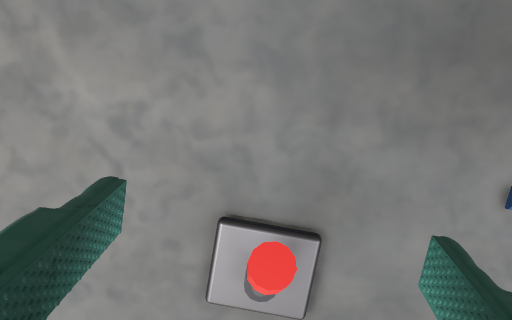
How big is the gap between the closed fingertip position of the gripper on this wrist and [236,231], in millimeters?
206

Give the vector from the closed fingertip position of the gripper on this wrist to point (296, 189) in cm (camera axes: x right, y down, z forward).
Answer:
(2.7, -0.6, 20.7)

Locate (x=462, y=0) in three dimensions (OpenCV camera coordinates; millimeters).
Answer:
(158, -122, 373)

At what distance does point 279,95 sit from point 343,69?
0.181 feet

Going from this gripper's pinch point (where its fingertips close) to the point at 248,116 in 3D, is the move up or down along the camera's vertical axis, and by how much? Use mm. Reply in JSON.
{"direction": "up", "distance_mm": 67}

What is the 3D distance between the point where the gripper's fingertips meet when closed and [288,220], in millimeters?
216

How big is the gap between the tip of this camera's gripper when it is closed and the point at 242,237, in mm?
207

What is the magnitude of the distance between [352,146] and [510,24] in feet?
0.497

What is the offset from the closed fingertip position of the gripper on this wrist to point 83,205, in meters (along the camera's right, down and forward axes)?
(-0.067, -0.015, -0.040)

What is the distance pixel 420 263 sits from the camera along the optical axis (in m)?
0.423

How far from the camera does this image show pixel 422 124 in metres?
0.395

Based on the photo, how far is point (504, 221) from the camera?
41.0 centimetres

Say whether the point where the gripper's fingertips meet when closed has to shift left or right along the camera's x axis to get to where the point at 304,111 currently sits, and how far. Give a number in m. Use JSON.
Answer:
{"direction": "right", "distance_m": 0.032}

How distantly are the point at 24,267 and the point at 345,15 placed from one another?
31.9 cm

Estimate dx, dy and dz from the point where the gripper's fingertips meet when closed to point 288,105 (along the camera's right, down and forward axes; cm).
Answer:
(1.9, -7.6, 19.2)

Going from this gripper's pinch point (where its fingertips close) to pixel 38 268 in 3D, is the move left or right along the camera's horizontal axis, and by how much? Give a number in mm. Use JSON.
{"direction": "left", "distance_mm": 66}

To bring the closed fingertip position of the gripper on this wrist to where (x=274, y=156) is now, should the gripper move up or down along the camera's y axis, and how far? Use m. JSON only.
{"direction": "up", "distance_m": 0.034}

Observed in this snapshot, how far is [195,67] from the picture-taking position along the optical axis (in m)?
0.394

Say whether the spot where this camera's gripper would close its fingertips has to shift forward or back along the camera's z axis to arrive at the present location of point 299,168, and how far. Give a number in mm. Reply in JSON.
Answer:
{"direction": "forward", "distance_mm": 203}

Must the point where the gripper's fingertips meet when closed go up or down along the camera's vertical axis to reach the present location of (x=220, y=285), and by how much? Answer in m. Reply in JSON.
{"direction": "down", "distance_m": 0.078}
